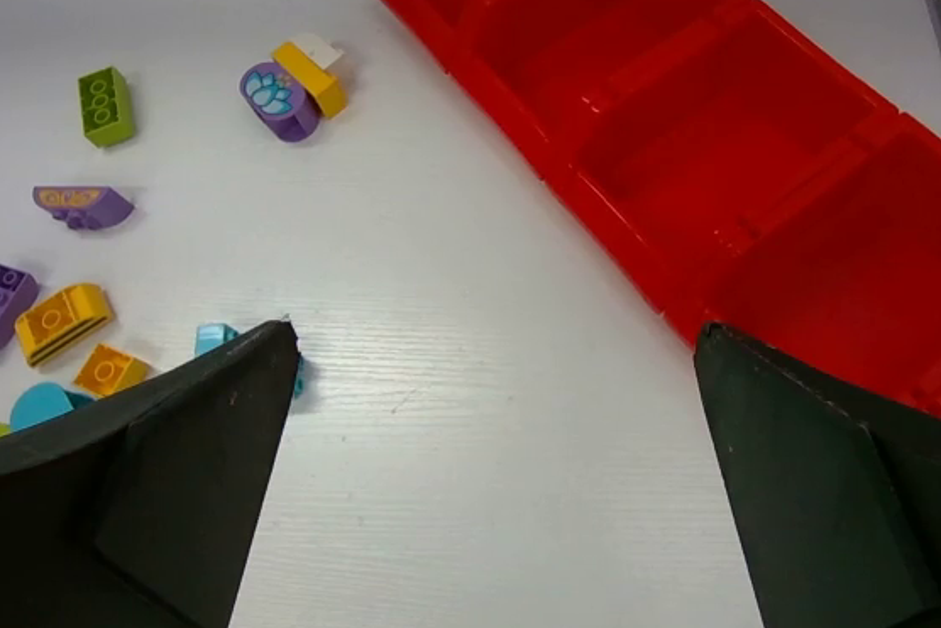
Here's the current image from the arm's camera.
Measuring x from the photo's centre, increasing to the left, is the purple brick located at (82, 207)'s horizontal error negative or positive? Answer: positive
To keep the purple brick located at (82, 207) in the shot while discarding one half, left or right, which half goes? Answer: right
